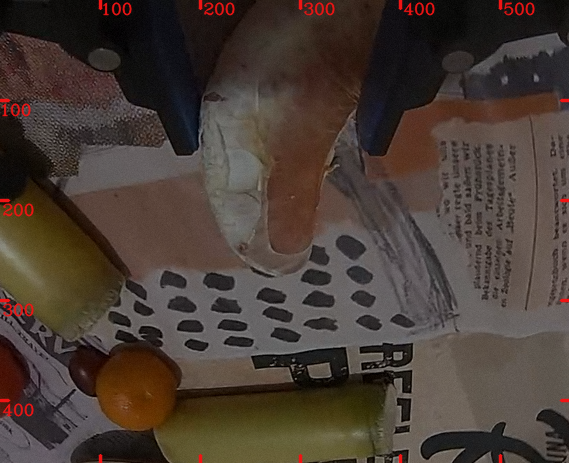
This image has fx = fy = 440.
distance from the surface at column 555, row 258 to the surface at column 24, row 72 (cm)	19.7
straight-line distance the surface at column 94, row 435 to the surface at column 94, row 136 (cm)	18.9
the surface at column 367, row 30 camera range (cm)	10.3
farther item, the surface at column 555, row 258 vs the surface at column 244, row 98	surface at column 555, row 258
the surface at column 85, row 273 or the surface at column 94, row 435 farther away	surface at column 94, row 435
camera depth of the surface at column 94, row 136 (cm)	13.4
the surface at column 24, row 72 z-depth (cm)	11.7
